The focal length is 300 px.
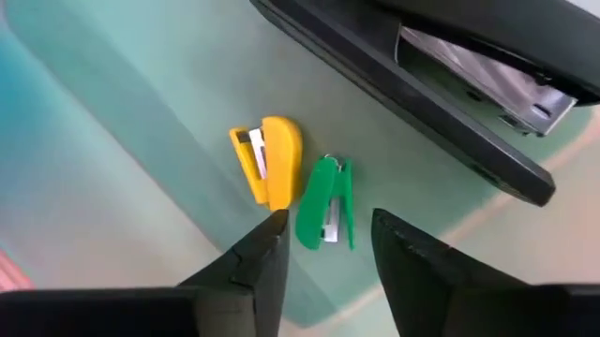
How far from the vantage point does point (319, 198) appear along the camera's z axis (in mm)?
123

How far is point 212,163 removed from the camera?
15.1 centimetres

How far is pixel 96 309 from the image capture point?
0.116 ft

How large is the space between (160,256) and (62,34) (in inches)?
5.03

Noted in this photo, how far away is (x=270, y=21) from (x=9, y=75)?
0.153m

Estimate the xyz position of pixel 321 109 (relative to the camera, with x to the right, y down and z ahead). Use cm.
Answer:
(0.8, -2.6, 13.5)

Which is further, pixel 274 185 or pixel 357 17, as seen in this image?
pixel 274 185

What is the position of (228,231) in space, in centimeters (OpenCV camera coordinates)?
(-3.9, 3.2, 15.7)

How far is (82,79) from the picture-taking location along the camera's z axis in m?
0.158

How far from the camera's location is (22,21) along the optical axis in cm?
15.9

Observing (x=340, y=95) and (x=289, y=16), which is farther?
(x=340, y=95)

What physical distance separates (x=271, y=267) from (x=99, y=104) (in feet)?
0.472

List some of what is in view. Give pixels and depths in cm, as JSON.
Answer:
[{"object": "small yellow stapler", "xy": [270, 173], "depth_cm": 12.5}, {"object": "long black stapler", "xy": [450, 112], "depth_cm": 9.7}, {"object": "small green stapler", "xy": [325, 214], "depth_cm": 12.5}]

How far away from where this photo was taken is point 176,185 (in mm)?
158

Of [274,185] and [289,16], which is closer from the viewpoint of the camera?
[289,16]

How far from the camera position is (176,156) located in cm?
15.5

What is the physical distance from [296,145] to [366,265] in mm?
67

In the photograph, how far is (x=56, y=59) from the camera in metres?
0.159
